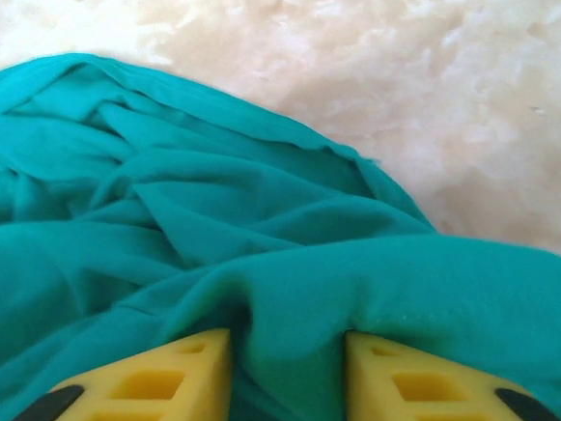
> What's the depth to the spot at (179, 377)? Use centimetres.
7.1 centimetres
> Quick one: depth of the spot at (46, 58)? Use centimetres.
23.0 centimetres
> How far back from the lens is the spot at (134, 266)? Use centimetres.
15.3 centimetres
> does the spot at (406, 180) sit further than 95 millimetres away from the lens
Yes
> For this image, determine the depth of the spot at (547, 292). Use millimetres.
77 millimetres
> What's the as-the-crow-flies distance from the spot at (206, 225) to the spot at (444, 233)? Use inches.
5.2 inches
